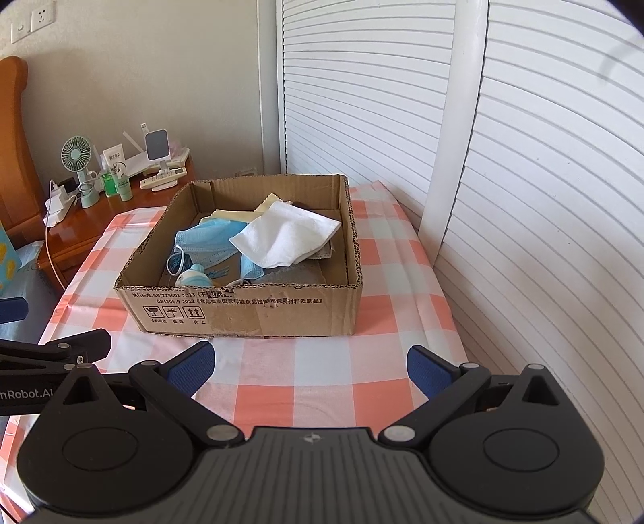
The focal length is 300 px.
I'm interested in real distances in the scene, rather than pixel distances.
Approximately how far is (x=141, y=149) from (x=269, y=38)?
1.872 feet

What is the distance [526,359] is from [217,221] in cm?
44.4

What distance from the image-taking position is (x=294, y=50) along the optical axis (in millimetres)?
706

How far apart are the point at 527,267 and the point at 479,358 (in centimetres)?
18.3

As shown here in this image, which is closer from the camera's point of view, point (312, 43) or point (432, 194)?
point (432, 194)

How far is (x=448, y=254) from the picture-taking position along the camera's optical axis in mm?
418

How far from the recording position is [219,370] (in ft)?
0.95

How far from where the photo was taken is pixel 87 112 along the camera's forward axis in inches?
26.01

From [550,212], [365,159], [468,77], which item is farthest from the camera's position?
[365,159]

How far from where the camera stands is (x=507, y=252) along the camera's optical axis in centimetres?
31.4

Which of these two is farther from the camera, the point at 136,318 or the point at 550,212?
the point at 136,318

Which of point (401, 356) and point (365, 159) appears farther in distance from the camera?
point (365, 159)

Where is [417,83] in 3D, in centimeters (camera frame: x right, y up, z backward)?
(17.2, 31.1, -38.7)

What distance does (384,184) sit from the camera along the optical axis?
1.891 feet

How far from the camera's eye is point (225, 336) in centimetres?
31.7

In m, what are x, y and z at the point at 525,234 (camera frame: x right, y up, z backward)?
(0.250, 0.049, -0.280)

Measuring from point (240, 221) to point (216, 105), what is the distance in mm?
776

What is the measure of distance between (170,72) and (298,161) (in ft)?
1.79

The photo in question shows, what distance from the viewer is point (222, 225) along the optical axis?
354mm

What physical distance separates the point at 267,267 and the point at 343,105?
19.17 inches

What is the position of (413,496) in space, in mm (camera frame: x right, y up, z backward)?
(18, -37, -39)

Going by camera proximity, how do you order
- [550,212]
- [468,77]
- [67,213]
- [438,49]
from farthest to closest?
[67,213], [438,49], [468,77], [550,212]

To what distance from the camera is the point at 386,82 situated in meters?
0.45
